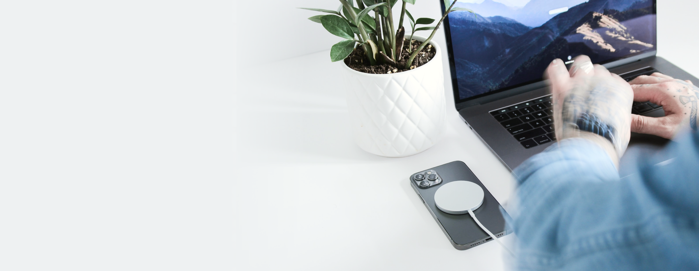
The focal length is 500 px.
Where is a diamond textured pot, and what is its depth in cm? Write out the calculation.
Location: (397, 108)
Opposite edges: (353, 129), (442, 86)
Apparent size = √((442 − 353)² + (129 − 86)²) = 99 px
Physical size ≈ 12.4 cm
Depth = focal length × physical size / apparent size = 500 × 12.4 / 99 = 62.6 cm
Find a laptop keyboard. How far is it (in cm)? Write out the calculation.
Location: (542, 113)
Opposite edges: (504, 127), (656, 71)
Apparent size = √((656 − 504)² + (127 − 71)²) = 162 px
Physical size ≈ 21.6 cm
Depth = focal length × physical size / apparent size = 500 × 21.6 / 162 = 66.7 cm
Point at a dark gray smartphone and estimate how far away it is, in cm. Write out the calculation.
Location: (460, 222)
Opposite edges: (422, 170), (498, 237)
Apparent size = √((498 − 422)² + (237 − 170)²) = 101 px
Physical size ≈ 11.4 cm
Depth = focal length × physical size / apparent size = 500 × 11.4 / 101 = 56.4 cm
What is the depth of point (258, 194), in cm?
63.8
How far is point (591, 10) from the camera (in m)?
0.726
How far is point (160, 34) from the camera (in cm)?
76.9
